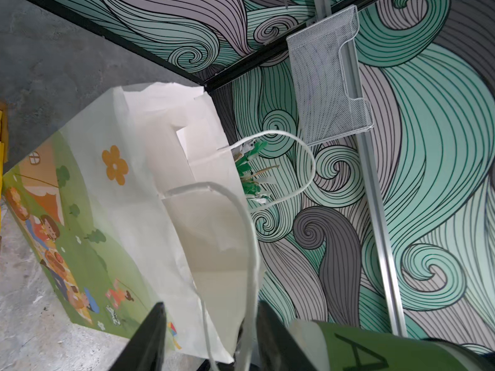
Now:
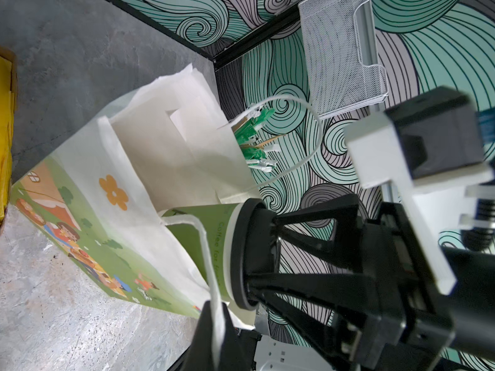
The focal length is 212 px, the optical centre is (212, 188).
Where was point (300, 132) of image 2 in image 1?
[291, 155]
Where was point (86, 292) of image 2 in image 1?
[79, 342]
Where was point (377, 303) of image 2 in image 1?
moved
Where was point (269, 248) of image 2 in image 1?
moved
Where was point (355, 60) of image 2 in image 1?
[340, 88]
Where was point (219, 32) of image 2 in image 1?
[210, 59]
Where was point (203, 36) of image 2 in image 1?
[194, 63]
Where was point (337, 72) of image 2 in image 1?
[325, 102]
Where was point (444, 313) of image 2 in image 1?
moved
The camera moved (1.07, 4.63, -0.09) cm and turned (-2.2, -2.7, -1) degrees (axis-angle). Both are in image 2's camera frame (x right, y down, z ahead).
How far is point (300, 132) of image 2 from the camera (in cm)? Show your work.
Match in image 1: (291, 155)
Lens distortion: small
Corrected for the turn = (291, 155) rotated by (2.2, 2.7, 1) degrees = (304, 147)
Shift in y = 147 - 132 = 15 px
Pixels from centre = 147 - 188 = -41 px
Depth = (focal length * move down - pixels from centre * move ahead) / shift = (212 * 4.63 - (-41) * (-0.09)) / 15 = (981.56 - 3.69) / 15 = 977.87 / 15 = 65.2 cm
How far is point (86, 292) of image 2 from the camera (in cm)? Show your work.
Match in image 1: (79, 342)
Lens distortion: small, but non-square pixels can throw off triangulation
Depth by eye ≈ 33.1 cm
